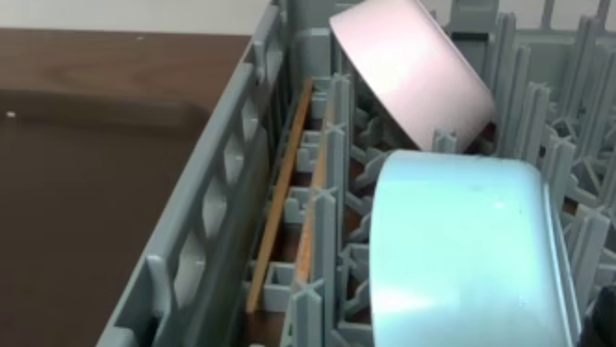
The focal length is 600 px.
Report the depth difference of the point at [106, 190] with respect to the point at [507, 260]. (in inches) Answer: ~8.9 inches
The point at [338, 149] is how far from the camera in inches? Answer: ~13.7 inches
I wonder if the point at [145, 236] is further away from the camera than the point at [433, 244]. True or false? Answer: true
How much distance separates the camera from the point at [205, 47] in inches? Answer: ~23.6 inches
